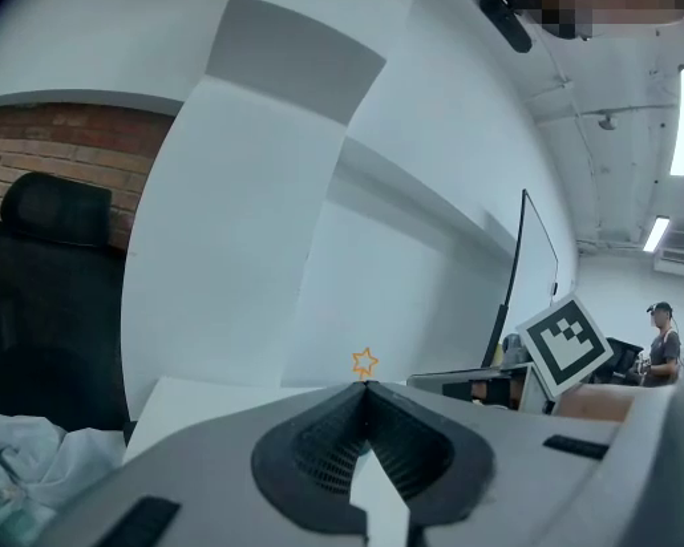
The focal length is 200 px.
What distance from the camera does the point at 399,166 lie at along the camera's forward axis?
59.4 centimetres

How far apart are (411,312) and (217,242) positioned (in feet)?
2.64

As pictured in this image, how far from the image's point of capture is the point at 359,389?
0.305 feet

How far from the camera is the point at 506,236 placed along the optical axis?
0.94m

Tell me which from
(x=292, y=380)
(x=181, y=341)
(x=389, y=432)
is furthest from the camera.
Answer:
(x=292, y=380)

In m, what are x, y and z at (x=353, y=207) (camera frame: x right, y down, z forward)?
(0.042, -0.243, 0.720)

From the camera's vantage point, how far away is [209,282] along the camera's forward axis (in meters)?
0.40

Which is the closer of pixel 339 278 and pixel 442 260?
pixel 339 278

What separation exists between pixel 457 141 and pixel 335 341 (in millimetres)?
991

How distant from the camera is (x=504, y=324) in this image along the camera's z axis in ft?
2.24

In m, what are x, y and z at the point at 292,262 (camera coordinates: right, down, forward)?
(-0.116, -0.027, 0.470)

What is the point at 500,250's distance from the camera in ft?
3.23

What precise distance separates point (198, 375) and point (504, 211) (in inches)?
58.32

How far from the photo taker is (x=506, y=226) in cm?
93.4

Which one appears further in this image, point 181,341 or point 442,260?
point 442,260

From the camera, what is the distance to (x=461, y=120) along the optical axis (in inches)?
27.88

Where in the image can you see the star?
[365, 364]

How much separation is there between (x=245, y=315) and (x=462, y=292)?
1.11 meters
